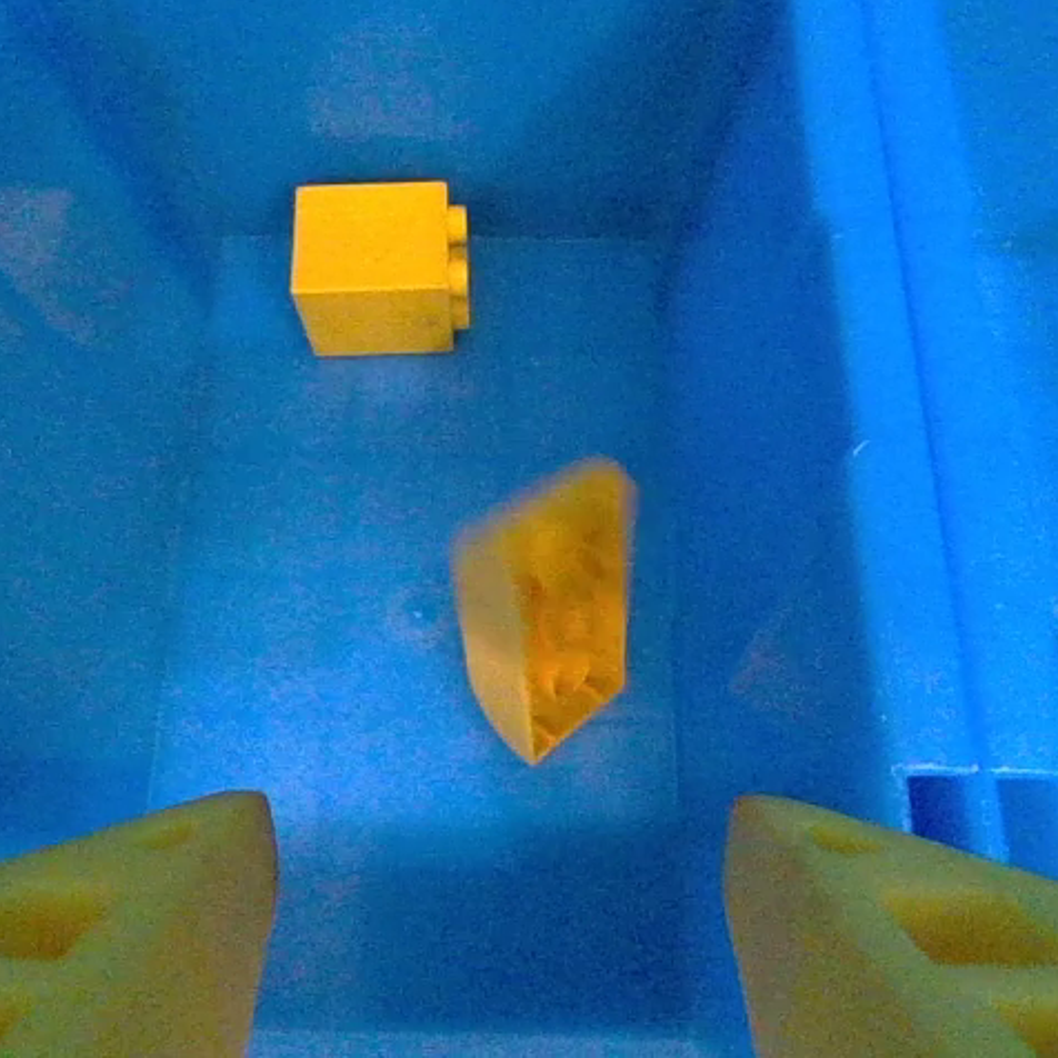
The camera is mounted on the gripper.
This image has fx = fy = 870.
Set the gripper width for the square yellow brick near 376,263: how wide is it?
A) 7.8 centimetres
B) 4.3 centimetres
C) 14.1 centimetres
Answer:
B)
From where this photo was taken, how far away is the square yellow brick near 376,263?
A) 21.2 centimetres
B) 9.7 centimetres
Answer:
A)
